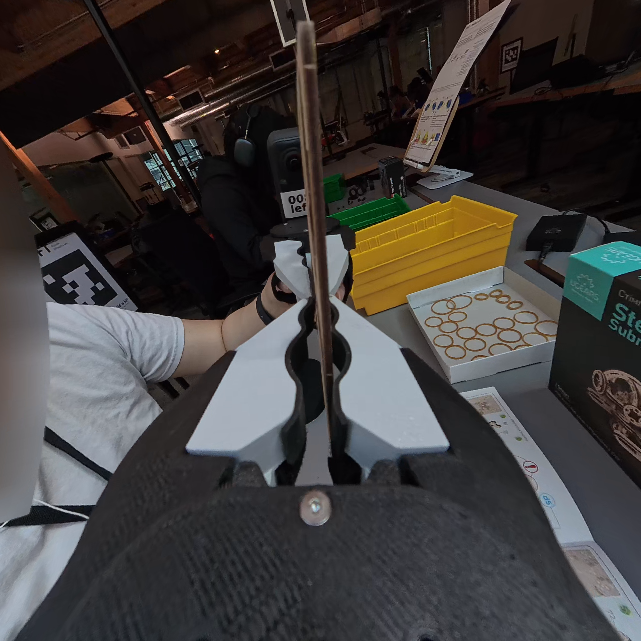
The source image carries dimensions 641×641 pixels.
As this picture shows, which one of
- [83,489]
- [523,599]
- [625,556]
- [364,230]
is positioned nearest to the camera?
[523,599]

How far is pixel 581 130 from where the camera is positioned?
10.351 ft

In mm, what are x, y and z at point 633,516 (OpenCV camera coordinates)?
(244, 153, 210)

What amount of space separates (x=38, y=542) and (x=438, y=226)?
0.782 m

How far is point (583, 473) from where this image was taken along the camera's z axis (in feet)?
0.788

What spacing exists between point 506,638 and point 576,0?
685.1 cm

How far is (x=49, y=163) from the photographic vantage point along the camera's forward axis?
4.588m

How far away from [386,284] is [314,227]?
416mm

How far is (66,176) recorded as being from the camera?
4.616 metres

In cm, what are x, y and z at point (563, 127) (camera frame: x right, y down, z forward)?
(311.8, -248.0, 344.7)

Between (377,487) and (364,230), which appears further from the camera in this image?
(364,230)

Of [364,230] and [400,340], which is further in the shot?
[364,230]

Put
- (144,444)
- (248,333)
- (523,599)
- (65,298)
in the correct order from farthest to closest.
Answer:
1. (65,298)
2. (248,333)
3. (144,444)
4. (523,599)

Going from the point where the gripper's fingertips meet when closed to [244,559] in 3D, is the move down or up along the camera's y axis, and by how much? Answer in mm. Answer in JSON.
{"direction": "down", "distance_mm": 52}

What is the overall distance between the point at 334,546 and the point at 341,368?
0.057 m

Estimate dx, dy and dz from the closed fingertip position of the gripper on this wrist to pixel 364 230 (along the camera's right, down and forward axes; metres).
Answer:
(0.104, -0.196, 0.473)

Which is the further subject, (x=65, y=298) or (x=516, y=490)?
(x=65, y=298)

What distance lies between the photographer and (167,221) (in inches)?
49.87

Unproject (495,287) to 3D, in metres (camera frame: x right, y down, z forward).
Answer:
(0.308, -0.058, 0.471)

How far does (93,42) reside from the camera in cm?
365.2

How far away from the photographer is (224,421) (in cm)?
7.1

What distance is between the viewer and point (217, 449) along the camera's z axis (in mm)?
64

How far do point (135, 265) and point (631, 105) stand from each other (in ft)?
12.800

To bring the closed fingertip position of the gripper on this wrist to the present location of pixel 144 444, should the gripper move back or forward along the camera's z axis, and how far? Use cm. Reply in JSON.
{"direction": "back", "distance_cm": 8.8}

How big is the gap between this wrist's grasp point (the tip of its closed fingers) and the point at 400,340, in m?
0.329

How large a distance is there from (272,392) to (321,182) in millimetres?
66

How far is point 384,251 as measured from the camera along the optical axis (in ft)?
2.132
